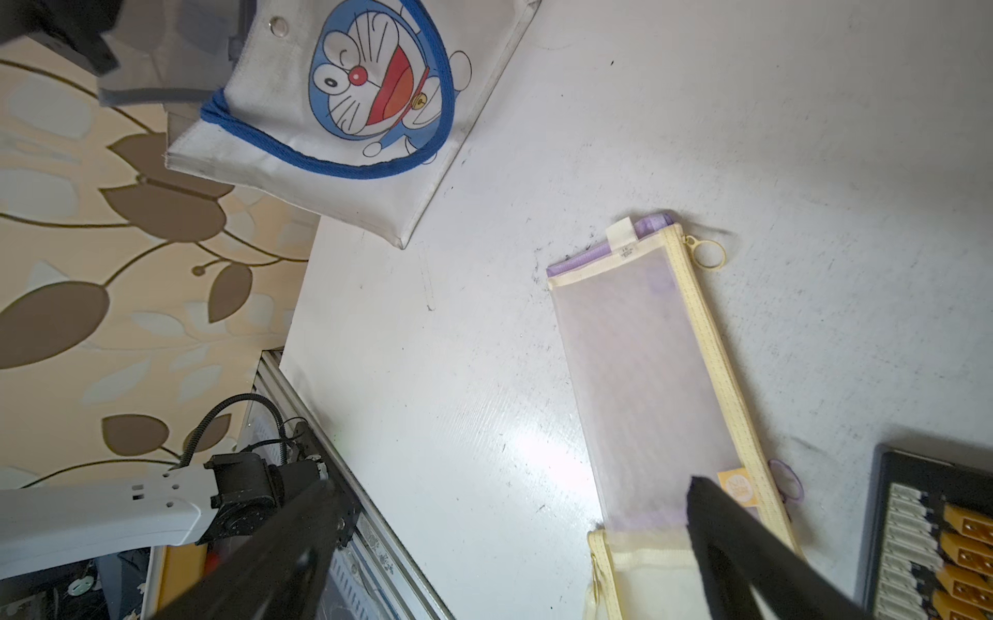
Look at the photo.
how far is the white canvas bag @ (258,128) in front of gripper along the direction its pointing
=> ~24.2 centimeters
How much do the fingers need to go left or right to get in line with the white canvas bag?
=> left 20.0 centimeters
In the image, to point at the white canvas bag, up or down for the end effector?
=> up
